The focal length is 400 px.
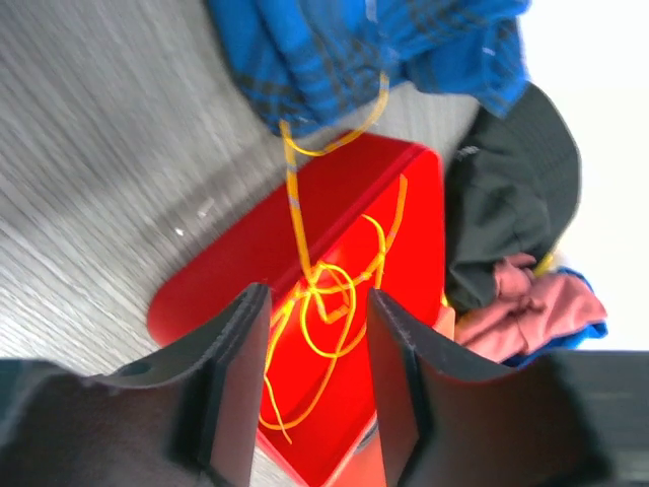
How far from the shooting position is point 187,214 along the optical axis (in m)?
0.189

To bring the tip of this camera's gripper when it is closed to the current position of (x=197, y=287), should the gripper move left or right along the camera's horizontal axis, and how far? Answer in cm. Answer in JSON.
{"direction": "left", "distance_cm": 5.6}

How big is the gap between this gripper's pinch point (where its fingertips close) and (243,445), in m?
0.065

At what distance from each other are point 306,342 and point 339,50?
0.208m

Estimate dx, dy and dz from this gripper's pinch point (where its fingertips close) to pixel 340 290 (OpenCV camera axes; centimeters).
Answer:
(1.5, 1.8, 16.8)

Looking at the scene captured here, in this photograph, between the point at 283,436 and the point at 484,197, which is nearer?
the point at 283,436

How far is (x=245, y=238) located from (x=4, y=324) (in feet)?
0.334

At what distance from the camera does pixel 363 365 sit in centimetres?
34.0

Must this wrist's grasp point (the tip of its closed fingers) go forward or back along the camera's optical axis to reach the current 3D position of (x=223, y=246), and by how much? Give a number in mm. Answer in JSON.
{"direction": "forward", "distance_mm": 53}

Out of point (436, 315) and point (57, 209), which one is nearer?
point (57, 209)

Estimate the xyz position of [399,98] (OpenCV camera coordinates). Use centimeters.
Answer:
(5.5, -10.9, 29.5)

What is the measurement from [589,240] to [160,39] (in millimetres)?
542

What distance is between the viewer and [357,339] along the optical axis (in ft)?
1.163

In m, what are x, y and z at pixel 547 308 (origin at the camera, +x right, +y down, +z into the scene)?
(0.232, 0.066, 0.414)

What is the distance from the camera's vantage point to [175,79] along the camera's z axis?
16.3cm

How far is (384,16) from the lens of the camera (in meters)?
0.223

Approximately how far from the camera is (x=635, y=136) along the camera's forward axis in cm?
39.3

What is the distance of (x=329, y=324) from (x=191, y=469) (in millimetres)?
259

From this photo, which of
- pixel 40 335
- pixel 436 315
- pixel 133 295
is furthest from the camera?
pixel 436 315

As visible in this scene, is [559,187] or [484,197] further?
[559,187]

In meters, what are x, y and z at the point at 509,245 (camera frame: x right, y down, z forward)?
(0.186, -0.001, 0.401)

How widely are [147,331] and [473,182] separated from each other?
12.00 inches

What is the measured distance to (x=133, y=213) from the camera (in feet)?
0.553

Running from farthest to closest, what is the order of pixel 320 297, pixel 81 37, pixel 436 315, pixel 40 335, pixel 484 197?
pixel 484 197, pixel 436 315, pixel 320 297, pixel 40 335, pixel 81 37

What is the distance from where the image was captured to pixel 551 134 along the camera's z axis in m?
0.412

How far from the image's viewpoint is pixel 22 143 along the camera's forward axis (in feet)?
0.431

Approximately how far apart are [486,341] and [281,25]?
0.416 meters
